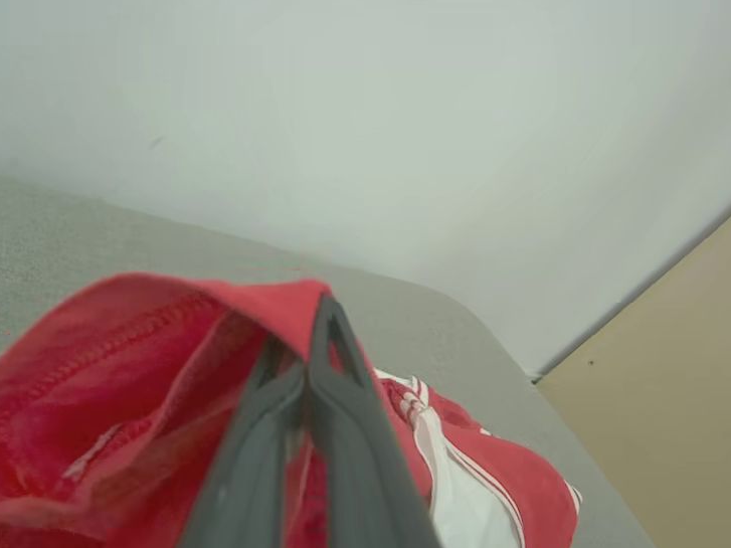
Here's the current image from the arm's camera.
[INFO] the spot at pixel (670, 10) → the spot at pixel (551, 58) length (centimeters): 19.4
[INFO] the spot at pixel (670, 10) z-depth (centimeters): 73.5
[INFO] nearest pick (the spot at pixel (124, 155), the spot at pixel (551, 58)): spot at pixel (124, 155)
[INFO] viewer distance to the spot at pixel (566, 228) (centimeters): 99.7
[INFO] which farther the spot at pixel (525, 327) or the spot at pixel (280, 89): spot at pixel (525, 327)
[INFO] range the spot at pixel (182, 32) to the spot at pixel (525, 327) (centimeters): 97.3
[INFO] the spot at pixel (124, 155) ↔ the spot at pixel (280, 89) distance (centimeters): 18.7
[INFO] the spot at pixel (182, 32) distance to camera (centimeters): 45.6
